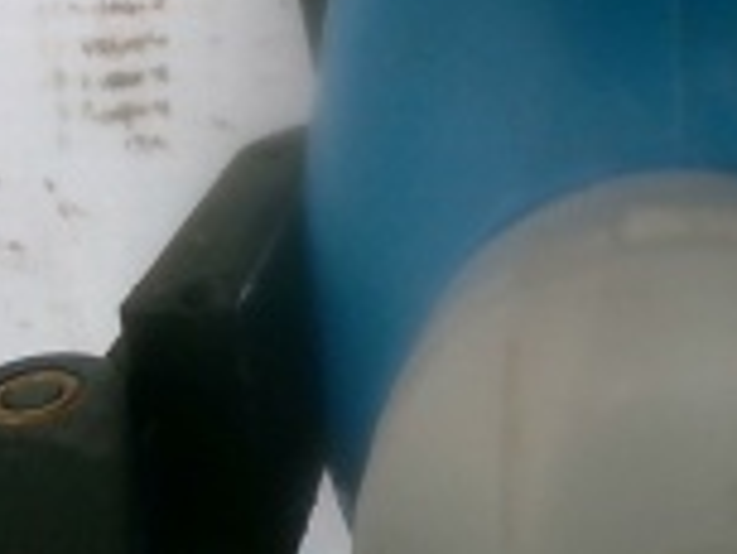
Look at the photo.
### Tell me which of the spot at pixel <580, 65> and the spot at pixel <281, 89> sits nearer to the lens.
the spot at pixel <580, 65>

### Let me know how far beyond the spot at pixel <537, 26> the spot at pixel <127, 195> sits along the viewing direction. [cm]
about 30.7 cm

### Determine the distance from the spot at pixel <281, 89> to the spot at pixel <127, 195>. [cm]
about 6.5 cm

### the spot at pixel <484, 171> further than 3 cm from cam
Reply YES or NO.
YES

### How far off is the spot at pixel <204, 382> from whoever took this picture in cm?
about 7.5 cm

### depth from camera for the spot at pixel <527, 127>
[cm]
about 6.0 cm

